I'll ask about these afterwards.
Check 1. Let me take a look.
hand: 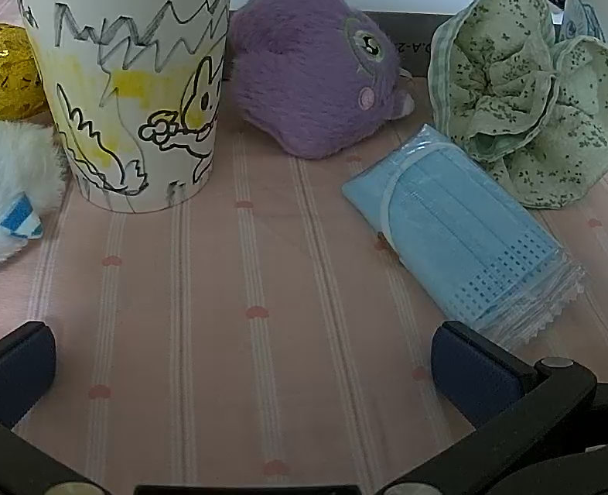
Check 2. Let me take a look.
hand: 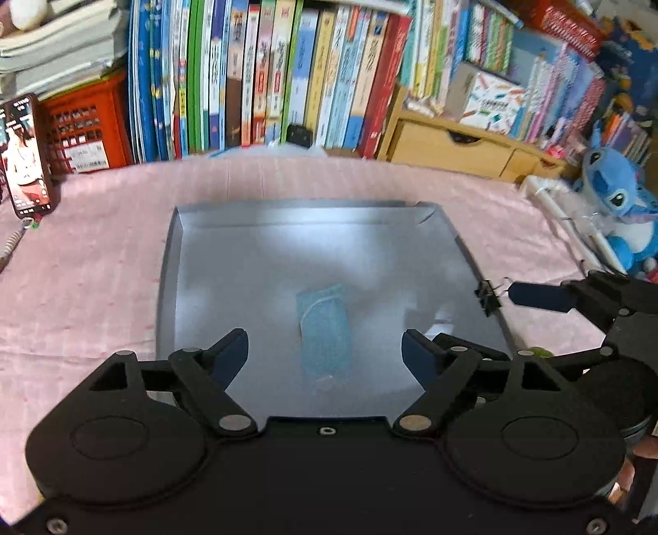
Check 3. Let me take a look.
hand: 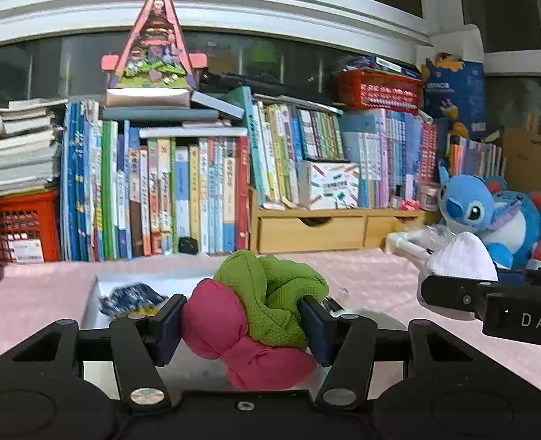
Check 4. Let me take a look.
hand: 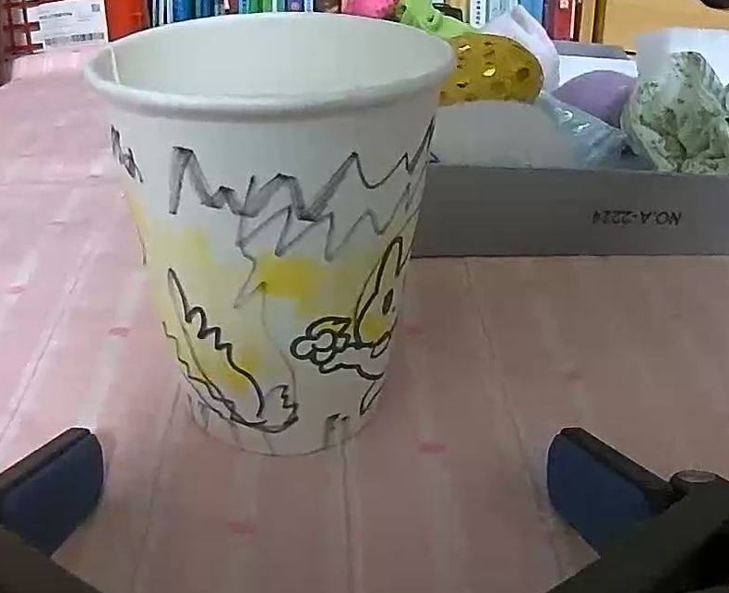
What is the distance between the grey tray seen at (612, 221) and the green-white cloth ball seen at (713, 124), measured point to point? 7.7 cm
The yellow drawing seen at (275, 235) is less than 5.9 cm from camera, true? no
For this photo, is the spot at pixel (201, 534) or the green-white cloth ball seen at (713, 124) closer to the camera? the spot at pixel (201, 534)
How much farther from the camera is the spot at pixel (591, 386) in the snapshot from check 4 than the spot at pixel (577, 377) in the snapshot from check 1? 8.8 cm
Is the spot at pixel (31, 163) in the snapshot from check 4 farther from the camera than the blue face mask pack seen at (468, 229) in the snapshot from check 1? yes
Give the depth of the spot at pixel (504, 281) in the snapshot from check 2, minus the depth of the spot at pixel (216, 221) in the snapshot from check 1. 14.2 cm
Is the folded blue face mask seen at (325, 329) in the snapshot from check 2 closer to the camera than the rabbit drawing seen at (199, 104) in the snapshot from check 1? no
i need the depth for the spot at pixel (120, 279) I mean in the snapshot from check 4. 21.5 cm
